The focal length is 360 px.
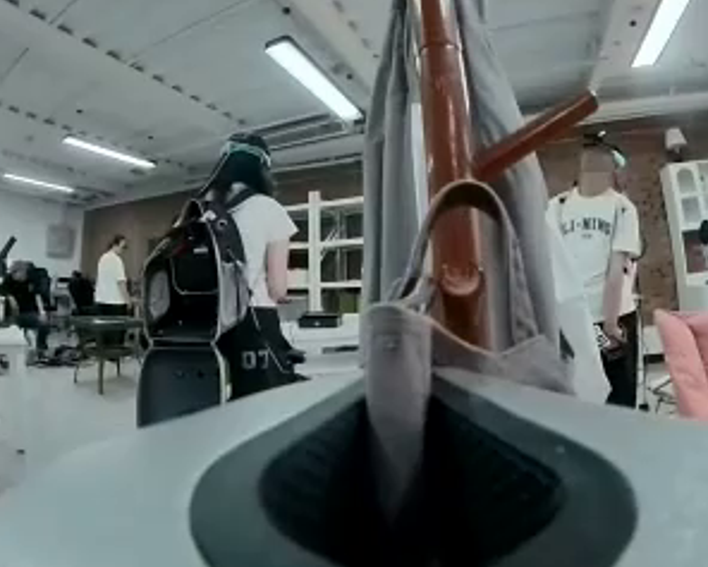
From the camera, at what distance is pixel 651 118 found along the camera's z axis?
2687 millimetres

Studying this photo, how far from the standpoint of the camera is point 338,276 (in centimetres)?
373.8

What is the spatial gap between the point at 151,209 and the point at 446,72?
5.83 meters

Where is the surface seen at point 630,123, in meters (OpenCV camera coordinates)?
(2.827, -1.528, 2.794)

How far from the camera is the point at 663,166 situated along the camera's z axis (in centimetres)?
270.0

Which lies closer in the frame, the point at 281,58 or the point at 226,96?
the point at 281,58

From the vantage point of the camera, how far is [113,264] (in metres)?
3.90

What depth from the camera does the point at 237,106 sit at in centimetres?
340.5

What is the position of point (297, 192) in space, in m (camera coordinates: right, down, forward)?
(-0.700, -1.085, 4.295)

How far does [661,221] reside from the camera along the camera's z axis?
277.6 cm

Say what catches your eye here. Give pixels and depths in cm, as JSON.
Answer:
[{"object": "peg", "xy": [462, 233], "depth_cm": 21.6}]

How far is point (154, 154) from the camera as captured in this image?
4468mm

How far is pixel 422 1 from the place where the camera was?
0.21 meters

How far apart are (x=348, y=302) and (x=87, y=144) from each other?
3.28 metres

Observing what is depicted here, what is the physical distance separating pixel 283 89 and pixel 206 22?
1.11 metres

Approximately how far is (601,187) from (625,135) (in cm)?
270.4

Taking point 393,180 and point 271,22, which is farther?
point 271,22

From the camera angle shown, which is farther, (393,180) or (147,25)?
(147,25)
